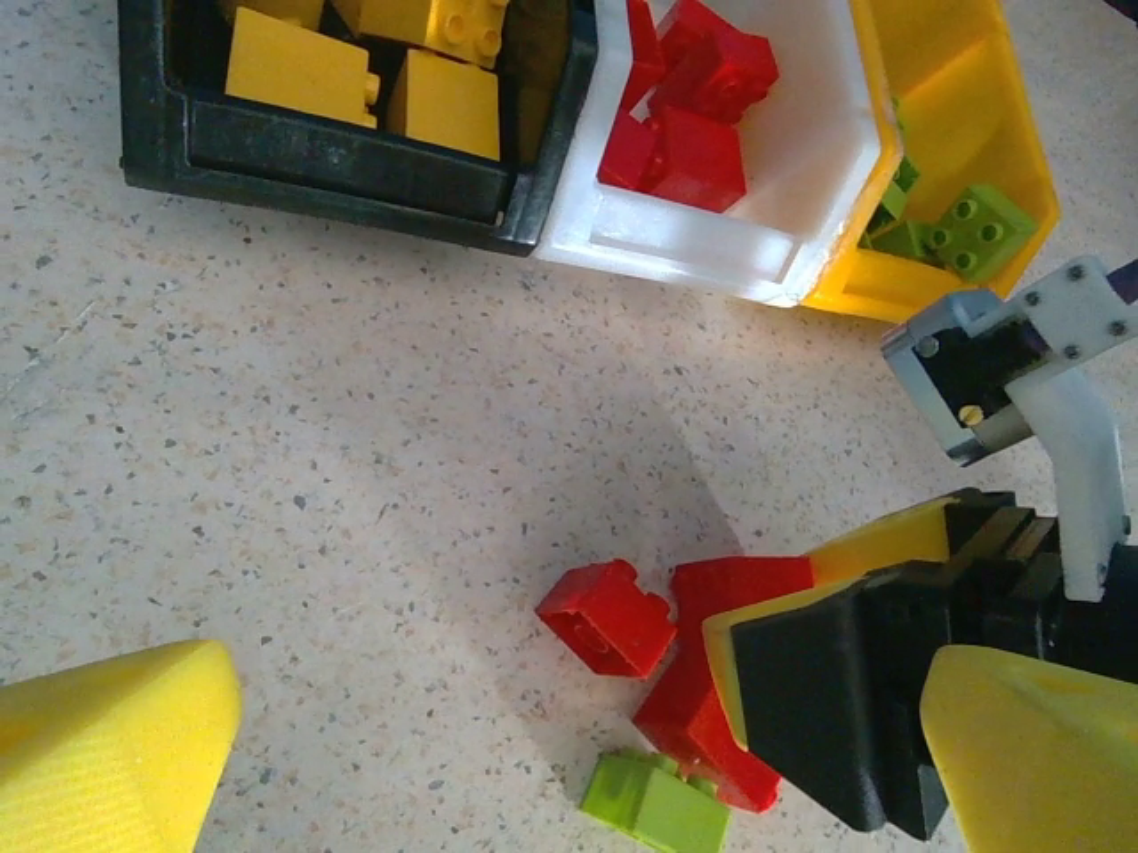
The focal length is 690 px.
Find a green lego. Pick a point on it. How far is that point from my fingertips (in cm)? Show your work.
Where the fingertips would meet: at (578, 679), depth ≈ 9.3 cm
Green lego: at (982, 231), depth ≈ 30.7 cm
Forward = object depth − fingertip depth = 30.7 − 9.3 = 21.4 cm
Right of the fingertips ≈ 18.4 cm
Down from the fingertips ≈ -12.1 cm
Distance = √(forward² + right² + down²) = √(21.4² + 18.4² + (-12.1)²) = 30.7 cm
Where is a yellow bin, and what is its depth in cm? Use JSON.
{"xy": [950, 70], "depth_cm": 35.5}
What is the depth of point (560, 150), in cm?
21.5
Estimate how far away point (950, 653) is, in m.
0.09
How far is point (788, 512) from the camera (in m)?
0.29
